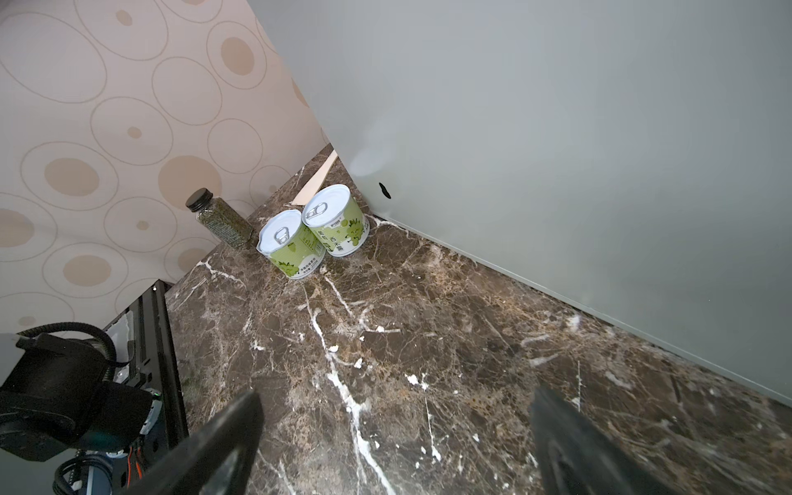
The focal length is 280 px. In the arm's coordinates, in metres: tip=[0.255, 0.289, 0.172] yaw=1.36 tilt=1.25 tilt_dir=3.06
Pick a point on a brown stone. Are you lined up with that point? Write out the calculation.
Brown stone: pixel (428, 334)
Going straight down, the gripper lands at: (476, 465)
Gap right in the image: about -0.027 m
Gap up in the image: about 0.101 m
Image right, in the arm's axes = (cos(yaw), sin(yaw)) = (cos(1.36), sin(1.36)) = (0.209, 0.978)
Image up, in the arm's axes = (-sin(yaw), cos(yaw)) = (-0.978, 0.209)
Move = gap right * image right + gap up * image up = -0.027 * (0.209, 0.978) + 0.101 * (-0.978, 0.209) = (-0.104, -0.005) m
Goal = tip + move = (0.255, 0.289) + (-0.104, -0.005) = (0.151, 0.284) m
Length of the move = sqrt((-0.104)^2 + (-0.005)^2) = 0.104 m
Lined up (within 0.02 m)? 0.104 >= 0.02, so no
